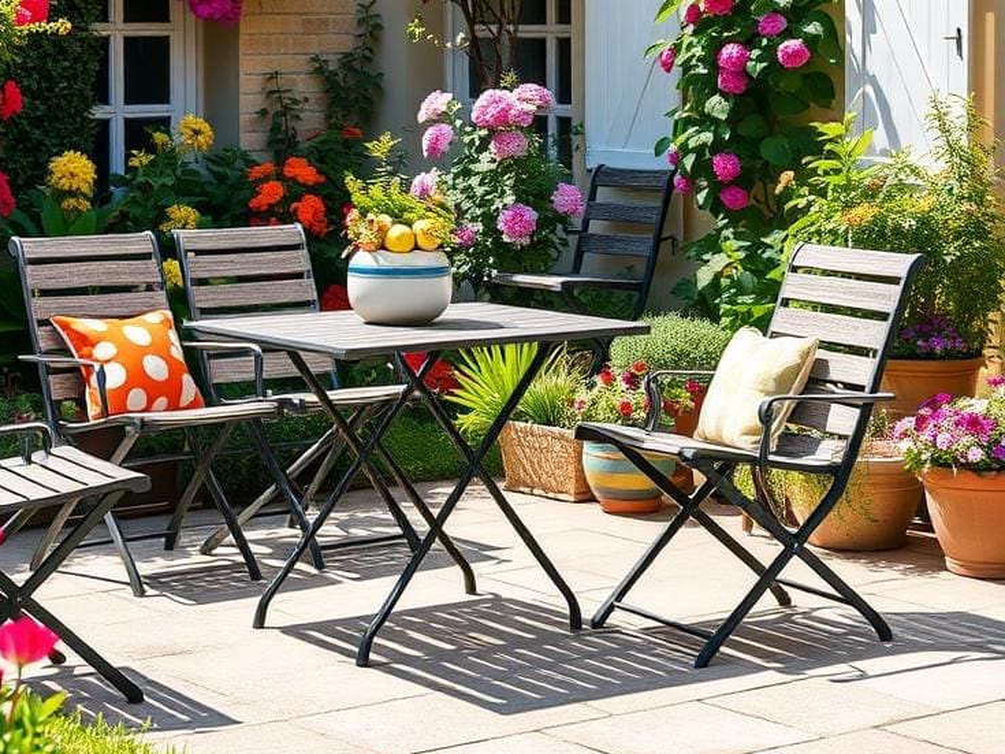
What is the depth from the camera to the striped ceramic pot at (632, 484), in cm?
722.7
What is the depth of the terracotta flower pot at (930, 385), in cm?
691.0
